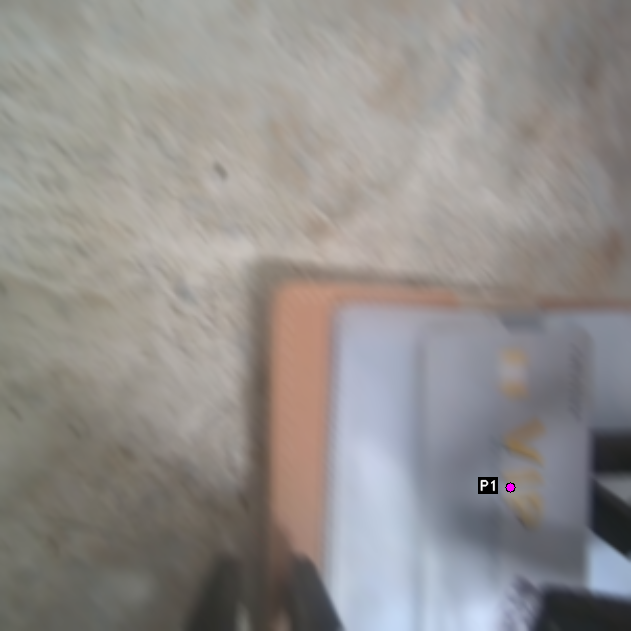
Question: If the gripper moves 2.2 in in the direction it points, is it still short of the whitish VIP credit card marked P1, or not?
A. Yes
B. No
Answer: B

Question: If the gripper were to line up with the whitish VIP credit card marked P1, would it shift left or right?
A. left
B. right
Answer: B

